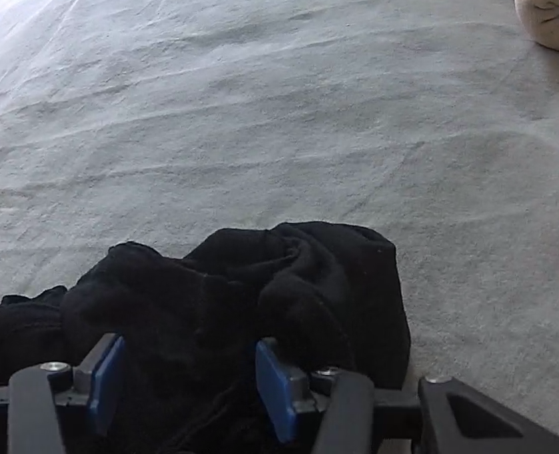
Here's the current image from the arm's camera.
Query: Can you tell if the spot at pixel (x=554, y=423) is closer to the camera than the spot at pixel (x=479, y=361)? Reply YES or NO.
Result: YES
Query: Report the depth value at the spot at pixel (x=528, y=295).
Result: 19.4 centimetres
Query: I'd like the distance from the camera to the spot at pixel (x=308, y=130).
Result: 29.6 centimetres
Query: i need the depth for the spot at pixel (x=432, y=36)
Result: 32.7 centimetres
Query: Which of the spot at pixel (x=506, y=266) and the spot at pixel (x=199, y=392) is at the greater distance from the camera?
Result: the spot at pixel (x=506, y=266)
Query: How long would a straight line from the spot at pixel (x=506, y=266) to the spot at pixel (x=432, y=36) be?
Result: 19.5 centimetres
